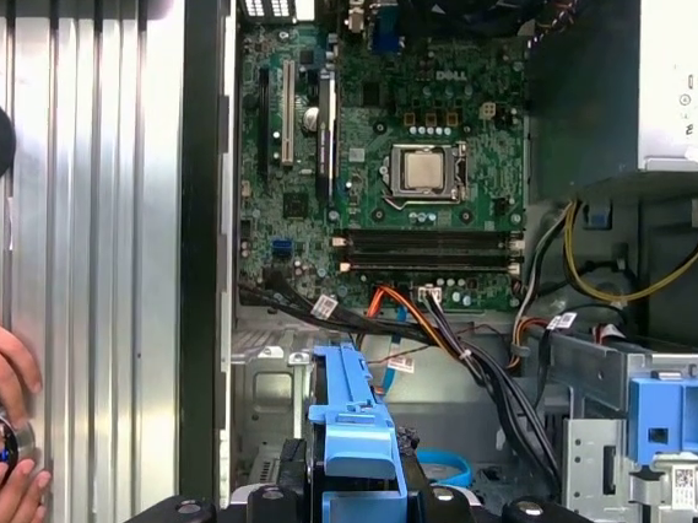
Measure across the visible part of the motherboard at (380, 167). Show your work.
Actual size ≈ 24.2 cm
Opposite edges: (241, 166), (523, 170)
Apparent size = √((523 − 241)² + (170 − 166)²) = 282 px
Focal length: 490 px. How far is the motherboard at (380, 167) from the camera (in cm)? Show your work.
Distance = focal length × actual size ÷ apparent size = 490 × 24.2 ÷ 282 = 42.0 cm
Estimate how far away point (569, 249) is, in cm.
39.1
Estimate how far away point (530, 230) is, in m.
0.426
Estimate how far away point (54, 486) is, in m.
0.440
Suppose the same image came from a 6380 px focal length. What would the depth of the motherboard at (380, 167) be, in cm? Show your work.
Distance = focal length × actual size ÷ apparent size = 6380 × 24.2 ÷ 282 = 547.5 cm
